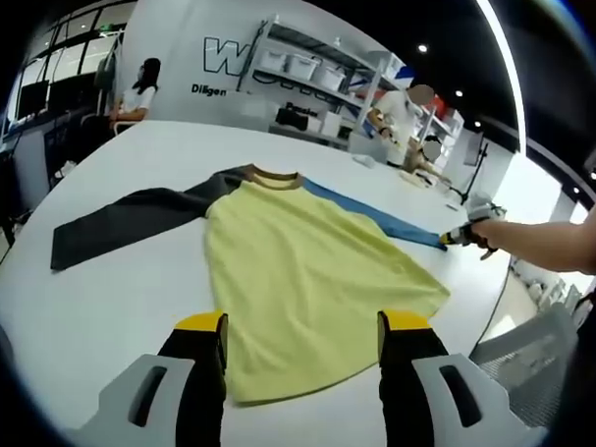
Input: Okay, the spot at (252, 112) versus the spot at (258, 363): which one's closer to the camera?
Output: The spot at (258, 363)
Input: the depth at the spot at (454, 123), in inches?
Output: 127.5 inches
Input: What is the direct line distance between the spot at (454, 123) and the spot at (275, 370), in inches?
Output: 204.2 inches
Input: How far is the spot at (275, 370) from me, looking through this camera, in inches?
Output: 5.5 inches
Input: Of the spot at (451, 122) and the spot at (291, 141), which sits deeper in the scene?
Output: The spot at (451, 122)
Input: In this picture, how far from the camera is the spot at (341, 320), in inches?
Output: 8.0 inches
